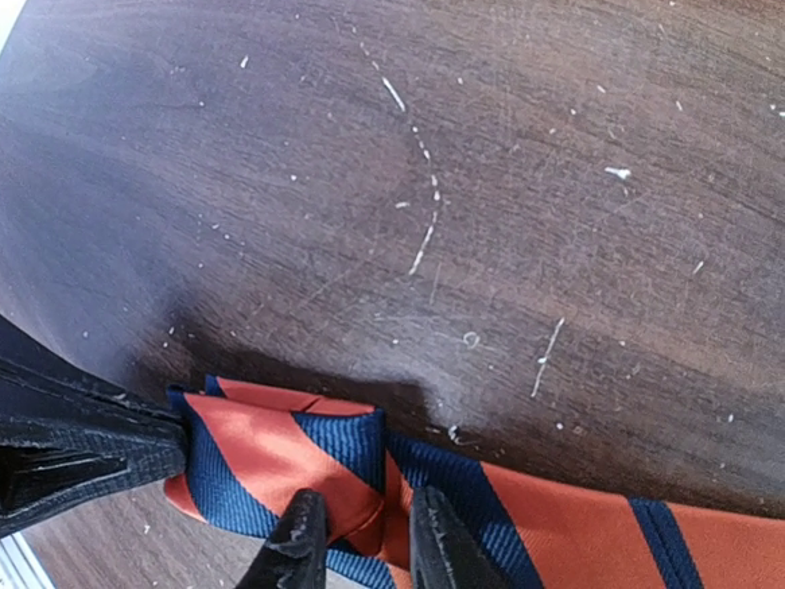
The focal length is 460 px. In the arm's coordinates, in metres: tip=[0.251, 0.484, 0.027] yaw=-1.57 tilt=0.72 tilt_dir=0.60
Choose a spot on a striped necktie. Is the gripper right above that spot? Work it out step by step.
Striped necktie: pixel (263, 441)
Where the gripper would land: (367, 508)
Error right in the picture ≈ -0.022 m
Error up in the picture ≈ 0.015 m
Picture right, in the arm's axes = (cos(yaw), sin(yaw)) = (cos(-1.57), sin(-1.57)) = (0.001, -1.000)
Picture up, in the arm's axes = (-sin(yaw), cos(yaw)) = (1.000, 0.001)
Move = error right × picture right + error up × picture up = -0.022 × (0.001, -1.000) + 0.015 × (1.000, 0.001) = (0.015, 0.022) m
Goal = tip + move = (0.251, 0.484) + (0.015, 0.022) = (0.266, 0.506) m
Length of the move = √(0.015² + 0.022²) = 0.027 m
Lined up (within 0.02 m)? 0.027 ≥ 0.02, so no
